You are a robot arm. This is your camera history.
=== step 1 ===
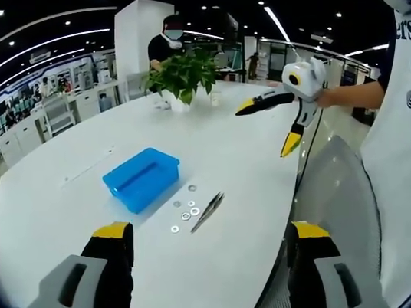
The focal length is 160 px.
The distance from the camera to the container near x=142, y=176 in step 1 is 41.8 centimetres.
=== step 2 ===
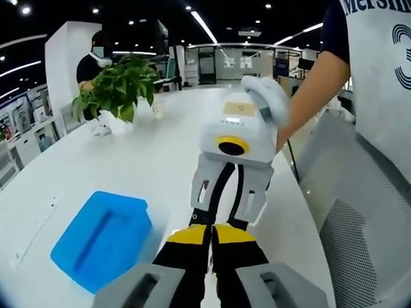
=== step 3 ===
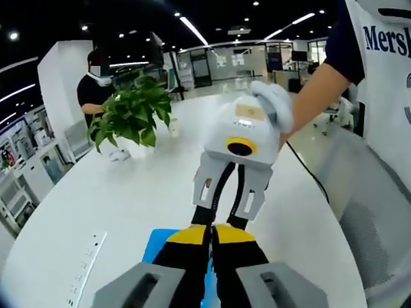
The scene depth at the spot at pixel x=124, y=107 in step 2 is 55.3 centimetres.
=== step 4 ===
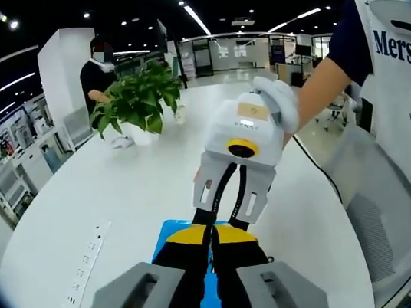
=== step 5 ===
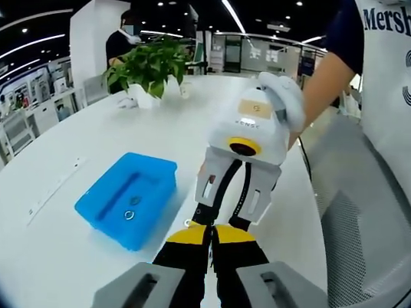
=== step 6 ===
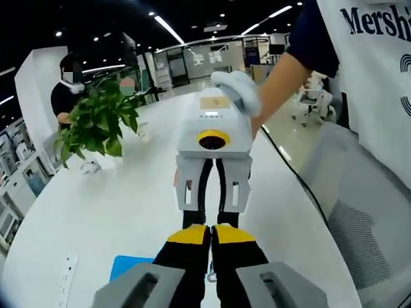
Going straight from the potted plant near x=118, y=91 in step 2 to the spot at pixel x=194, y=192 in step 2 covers 53.2 centimetres.
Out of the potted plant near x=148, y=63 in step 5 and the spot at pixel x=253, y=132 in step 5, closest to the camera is the spot at pixel x=253, y=132 in step 5.
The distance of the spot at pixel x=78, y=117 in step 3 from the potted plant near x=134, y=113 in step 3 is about 266.6 centimetres.
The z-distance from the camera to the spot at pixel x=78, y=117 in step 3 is 218.6 centimetres.
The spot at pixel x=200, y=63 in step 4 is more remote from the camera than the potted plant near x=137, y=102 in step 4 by 534.3 centimetres.
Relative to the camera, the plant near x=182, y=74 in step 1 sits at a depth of 65.6 centimetres.
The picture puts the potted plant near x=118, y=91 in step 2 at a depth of 51.0 centimetres.
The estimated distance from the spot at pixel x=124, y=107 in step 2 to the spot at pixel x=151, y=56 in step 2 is 564.2 centimetres.
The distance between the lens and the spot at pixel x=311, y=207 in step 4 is 29.8 centimetres.
